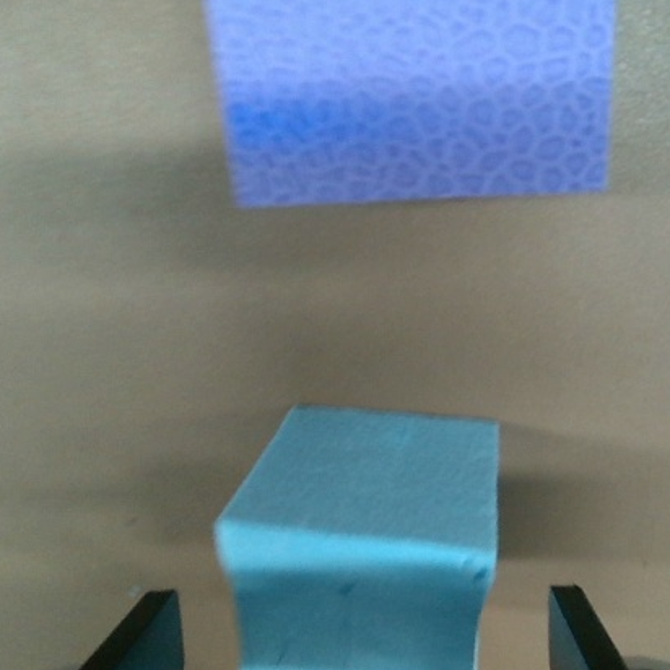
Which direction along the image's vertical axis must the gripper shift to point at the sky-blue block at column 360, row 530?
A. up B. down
A. up
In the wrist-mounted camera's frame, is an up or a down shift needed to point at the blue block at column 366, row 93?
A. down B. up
B. up
